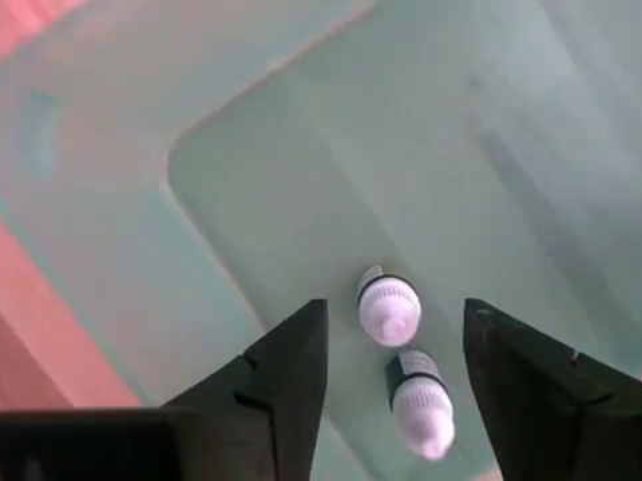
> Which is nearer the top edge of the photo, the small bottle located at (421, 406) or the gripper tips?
The gripper tips.
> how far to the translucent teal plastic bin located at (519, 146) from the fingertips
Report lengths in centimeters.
Roughly 8.4 centimeters.
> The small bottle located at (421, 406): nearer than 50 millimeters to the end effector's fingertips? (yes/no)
Yes.
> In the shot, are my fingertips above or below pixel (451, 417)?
Above.
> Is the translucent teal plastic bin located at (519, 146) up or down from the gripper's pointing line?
Up.
